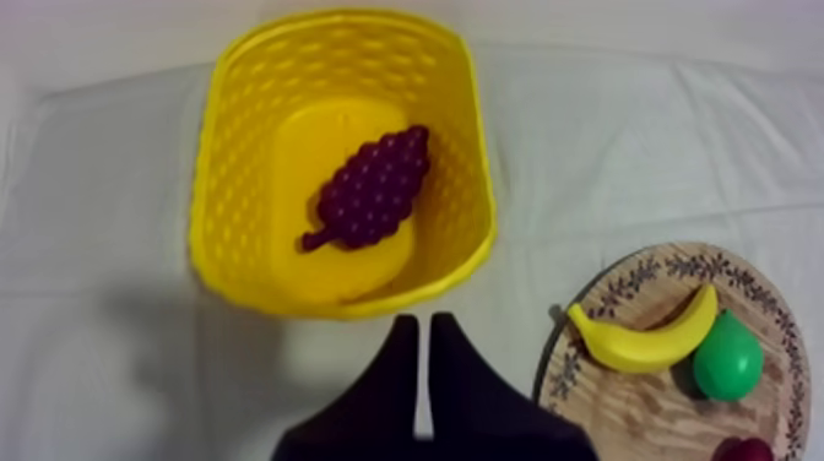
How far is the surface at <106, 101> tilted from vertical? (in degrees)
90

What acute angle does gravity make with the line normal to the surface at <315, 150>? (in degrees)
1

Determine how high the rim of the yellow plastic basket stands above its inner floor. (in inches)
4

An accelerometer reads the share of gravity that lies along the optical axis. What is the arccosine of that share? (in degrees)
19

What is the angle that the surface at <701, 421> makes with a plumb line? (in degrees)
89

